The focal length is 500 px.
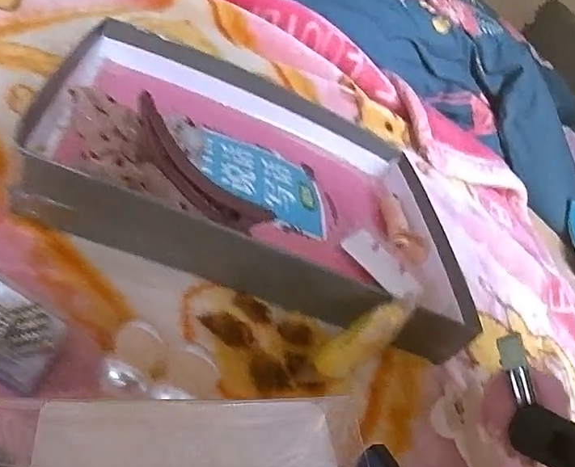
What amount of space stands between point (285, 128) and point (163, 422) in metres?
0.382

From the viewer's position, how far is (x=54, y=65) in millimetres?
347

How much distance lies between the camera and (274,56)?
59.1 cm

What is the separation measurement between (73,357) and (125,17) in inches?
17.04

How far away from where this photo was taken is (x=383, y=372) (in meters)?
0.286

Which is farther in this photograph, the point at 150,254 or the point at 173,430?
the point at 150,254

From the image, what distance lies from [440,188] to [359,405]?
1.202 ft

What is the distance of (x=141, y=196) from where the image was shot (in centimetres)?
22.5

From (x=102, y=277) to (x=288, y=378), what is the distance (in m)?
0.103

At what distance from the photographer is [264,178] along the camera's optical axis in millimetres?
363

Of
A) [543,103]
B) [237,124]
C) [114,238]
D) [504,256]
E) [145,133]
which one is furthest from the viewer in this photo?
[543,103]

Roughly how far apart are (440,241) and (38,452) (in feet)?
1.177

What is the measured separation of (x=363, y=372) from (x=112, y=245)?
6.12 inches

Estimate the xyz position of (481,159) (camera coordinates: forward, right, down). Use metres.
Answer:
(0.690, 0.286, -0.116)

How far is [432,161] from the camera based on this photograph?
2.009 ft

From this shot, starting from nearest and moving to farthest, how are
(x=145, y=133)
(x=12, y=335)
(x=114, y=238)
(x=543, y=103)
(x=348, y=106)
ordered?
(x=12, y=335) < (x=114, y=238) < (x=145, y=133) < (x=348, y=106) < (x=543, y=103)

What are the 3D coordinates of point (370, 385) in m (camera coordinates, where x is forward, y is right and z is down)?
(0.270, 0.049, 0.083)

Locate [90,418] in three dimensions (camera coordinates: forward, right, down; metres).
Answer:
(0.097, -0.042, 0.040)

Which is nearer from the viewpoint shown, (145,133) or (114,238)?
(114,238)

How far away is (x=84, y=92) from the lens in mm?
252

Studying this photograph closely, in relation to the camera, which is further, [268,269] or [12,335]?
[268,269]

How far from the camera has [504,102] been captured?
77.5cm

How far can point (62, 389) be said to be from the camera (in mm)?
169
